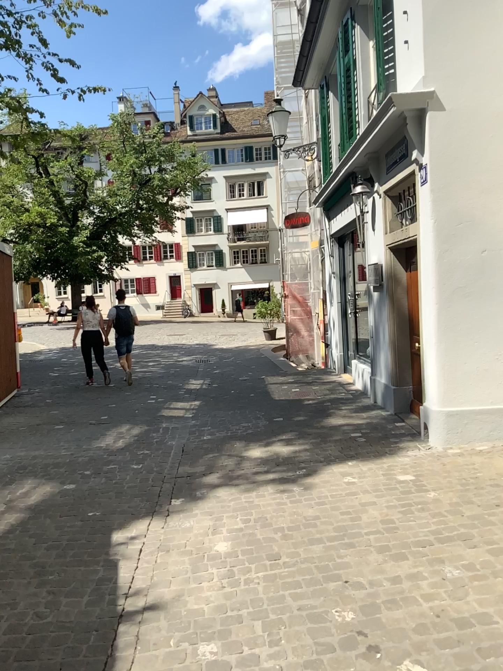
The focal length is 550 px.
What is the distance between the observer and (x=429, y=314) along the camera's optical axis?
4895 millimetres

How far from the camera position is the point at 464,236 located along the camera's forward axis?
4.78 metres

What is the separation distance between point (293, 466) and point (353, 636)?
7.59 ft

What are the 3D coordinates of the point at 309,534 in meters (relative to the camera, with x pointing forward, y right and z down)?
(3.24, 0.33, 1.18)

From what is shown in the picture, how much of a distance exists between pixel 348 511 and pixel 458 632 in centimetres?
131

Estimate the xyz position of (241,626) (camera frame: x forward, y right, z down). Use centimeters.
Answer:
(242, -5, 128)

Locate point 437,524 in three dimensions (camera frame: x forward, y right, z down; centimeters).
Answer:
(319, 107, 110)

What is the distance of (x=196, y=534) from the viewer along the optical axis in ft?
11.2

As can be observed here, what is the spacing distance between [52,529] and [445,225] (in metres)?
3.91

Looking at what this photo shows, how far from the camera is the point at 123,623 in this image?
255 centimetres

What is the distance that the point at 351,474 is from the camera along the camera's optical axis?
4.22 meters

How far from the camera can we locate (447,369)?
4828 millimetres

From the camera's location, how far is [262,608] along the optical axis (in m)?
2.54

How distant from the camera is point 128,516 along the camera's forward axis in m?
3.81

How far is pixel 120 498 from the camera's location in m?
4.16

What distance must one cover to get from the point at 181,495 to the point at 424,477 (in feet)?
5.91
